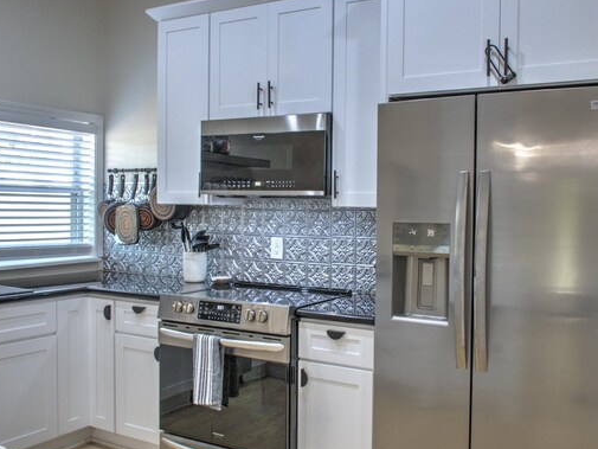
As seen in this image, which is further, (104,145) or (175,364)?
(104,145)

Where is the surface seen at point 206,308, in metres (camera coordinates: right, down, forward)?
(-0.45, 0.41, 2.76)

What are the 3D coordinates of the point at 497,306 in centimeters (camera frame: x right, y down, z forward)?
(71, 29, 198)

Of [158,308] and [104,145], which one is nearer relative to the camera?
[158,308]

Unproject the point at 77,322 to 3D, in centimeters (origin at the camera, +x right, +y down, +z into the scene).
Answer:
(-126, 56, 328)

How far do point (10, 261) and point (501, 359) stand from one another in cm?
297

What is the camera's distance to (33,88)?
3.64 m

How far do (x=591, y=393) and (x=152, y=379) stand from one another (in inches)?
85.3

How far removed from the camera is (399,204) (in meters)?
2.18

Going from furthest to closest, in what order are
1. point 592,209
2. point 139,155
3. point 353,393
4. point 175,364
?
1. point 139,155
2. point 175,364
3. point 353,393
4. point 592,209

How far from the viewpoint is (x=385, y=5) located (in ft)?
7.61

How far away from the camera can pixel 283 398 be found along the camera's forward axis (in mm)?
2543

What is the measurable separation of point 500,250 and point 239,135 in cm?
156

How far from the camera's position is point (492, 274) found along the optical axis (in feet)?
6.51

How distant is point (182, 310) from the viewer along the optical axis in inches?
111

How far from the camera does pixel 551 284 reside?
1902 millimetres

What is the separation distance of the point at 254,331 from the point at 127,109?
2.09 meters

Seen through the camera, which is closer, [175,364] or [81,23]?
[175,364]

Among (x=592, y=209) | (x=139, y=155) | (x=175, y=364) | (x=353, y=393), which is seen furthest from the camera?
(x=139, y=155)

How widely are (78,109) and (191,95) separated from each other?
1.11 metres

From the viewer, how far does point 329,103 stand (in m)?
2.78

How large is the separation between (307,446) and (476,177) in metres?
1.42

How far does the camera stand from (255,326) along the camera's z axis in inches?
102
